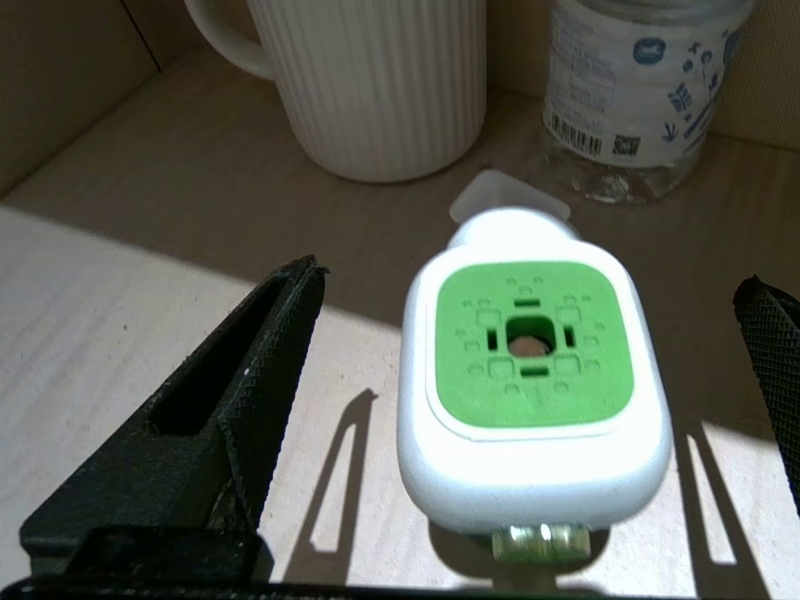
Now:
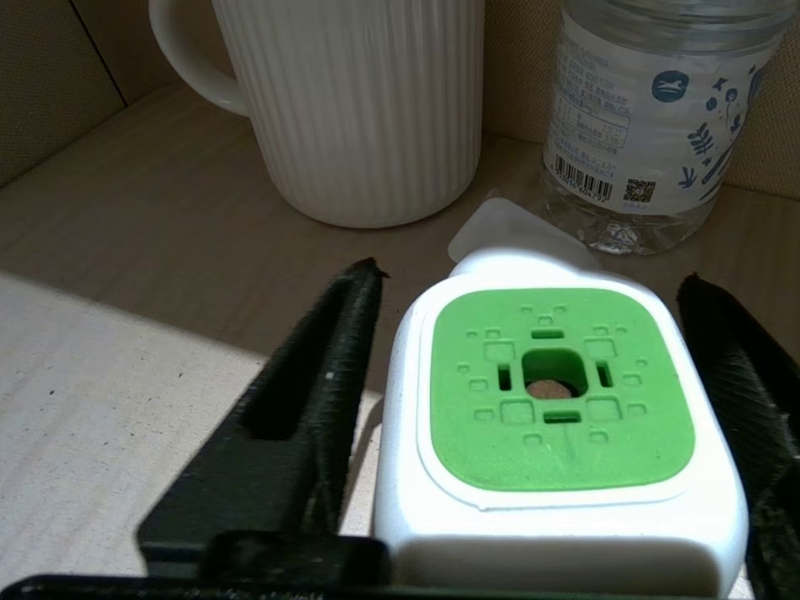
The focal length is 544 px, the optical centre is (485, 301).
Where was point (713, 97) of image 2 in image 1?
[689, 60]
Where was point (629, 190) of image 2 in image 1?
[616, 144]
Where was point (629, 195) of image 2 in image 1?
[617, 149]
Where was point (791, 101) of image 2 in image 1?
[776, 55]
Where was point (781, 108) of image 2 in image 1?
[767, 62]
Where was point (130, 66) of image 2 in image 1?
[162, 32]
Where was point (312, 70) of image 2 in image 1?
[331, 41]
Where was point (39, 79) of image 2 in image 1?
[85, 49]
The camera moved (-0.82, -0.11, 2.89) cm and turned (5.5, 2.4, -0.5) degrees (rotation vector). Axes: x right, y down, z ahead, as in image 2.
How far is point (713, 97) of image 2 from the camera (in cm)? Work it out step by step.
Same point in image 1: (689, 60)
Lens distortion: small
Corrected for the turn = (689, 60) rotated by (-5.5, -2.4, 0.5) degrees = (658, 125)
Shift in x = 658 − 713 = -55 px
Pixels from centre = 658 − 485 = 173 px
Depth = (focal length × move right − pixels from centre × move ahead) ÷ shift = (544 × (-0.82) − 173 × 2.89) ÷ (-55) = (-446.08 − 499.97) ÷ (-55) = -946.05 ÷ (-55) = 17.2 cm
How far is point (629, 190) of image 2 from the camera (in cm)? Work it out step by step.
Same point in image 1: (616, 144)
Lens distortion: small
Corrected for the turn = (616, 144) rotated by (-5.5, -2.4, 0.5) degrees = (591, 201)
Shift in x = 591 − 629 = -38 px
Pixels from centre = 591 − 485 = 106 px
Depth = (focal length × move right − pixels from centre × move ahead) ÷ shift = (544 × (-0.82) − 106 × 2.89) ÷ (-38) = (-446.08 − 306.34) ÷ (-38) = -752.42 ÷ (-38) = 19.8 cm
